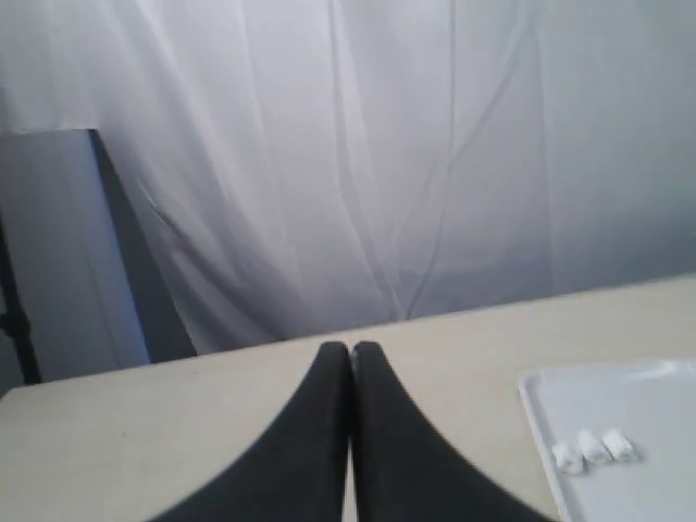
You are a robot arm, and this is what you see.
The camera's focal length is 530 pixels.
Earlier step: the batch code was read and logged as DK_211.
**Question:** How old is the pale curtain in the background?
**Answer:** Can't tell from the photo

**Question:** What is the distance between the camera and pixel (643, 340)? Use mm. No need to be exact.
**Answer:** 600 millimeters

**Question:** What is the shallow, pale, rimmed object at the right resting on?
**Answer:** The light-coloured tabletop

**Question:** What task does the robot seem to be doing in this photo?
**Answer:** It seems to be picking up or placing small white objects with a gripper.

**Question:** which is nearer, pixel (313, 302) or the tray at (653, 393)
**Answer:** the tray at (653, 393)

**Question:** How far is the tray at (653, 393) located from pixel (508, 356)? Use mm. No need to be exact.
**Answer:** 145 millimeters

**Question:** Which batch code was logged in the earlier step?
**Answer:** The batch code logged was DK_211.

